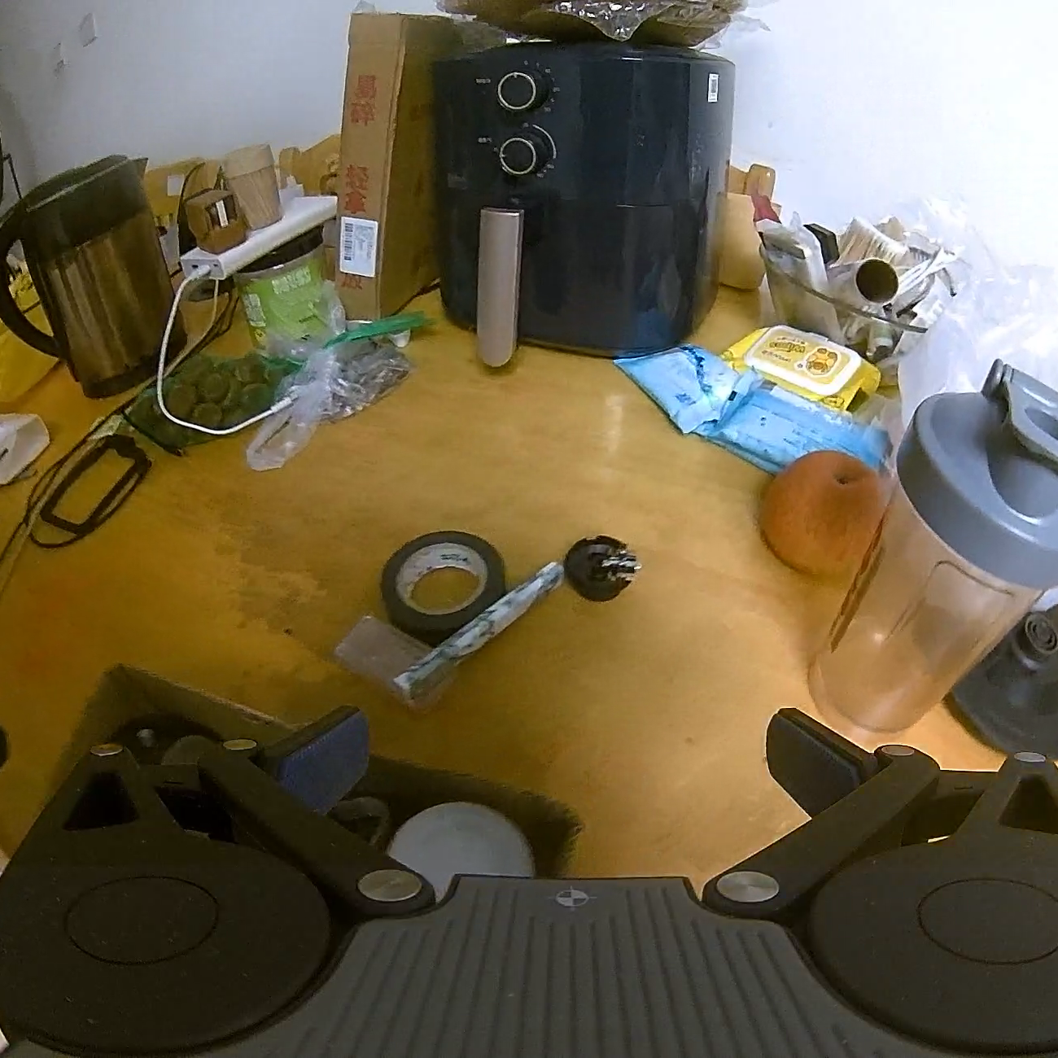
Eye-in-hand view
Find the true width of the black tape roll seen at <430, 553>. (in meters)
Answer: The real-world width of the black tape roll seen at <430, 553> is close to 0.075 m.
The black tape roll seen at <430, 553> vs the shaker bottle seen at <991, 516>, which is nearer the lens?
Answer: In the comparison between the black tape roll seen at <430, 553> and the shaker bottle seen at <991, 516>, the closer to the camera is the shaker bottle.
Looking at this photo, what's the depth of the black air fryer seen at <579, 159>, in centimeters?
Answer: Seen from the camera, the black air fryer seen at <579, 159> lies at a depth of 39.2 cm.
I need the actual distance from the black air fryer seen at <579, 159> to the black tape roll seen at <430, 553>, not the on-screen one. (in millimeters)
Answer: The 3D distance between the black air fryer seen at <579, 159> and the black tape roll seen at <430, 553> comes to 317 mm.
